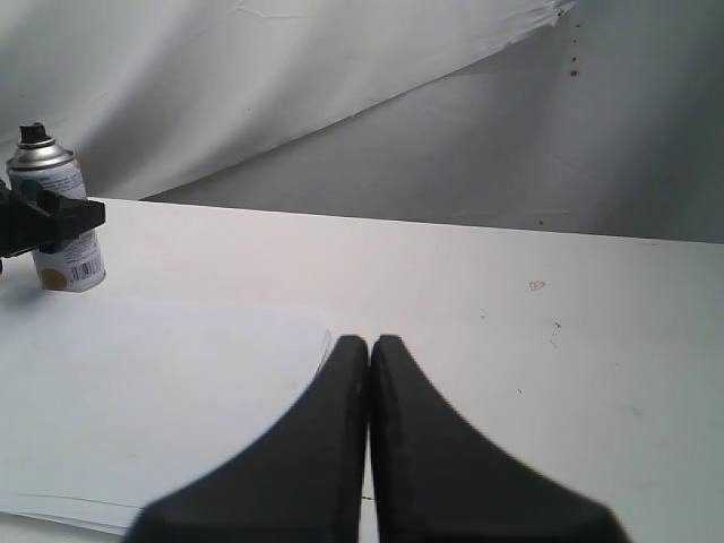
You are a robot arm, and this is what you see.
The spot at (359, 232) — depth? 67.2cm
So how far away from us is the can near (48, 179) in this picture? 47.9cm
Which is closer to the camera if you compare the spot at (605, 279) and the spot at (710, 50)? the spot at (605, 279)
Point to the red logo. I'd need a view that shows the red logo, and this one doesn't.
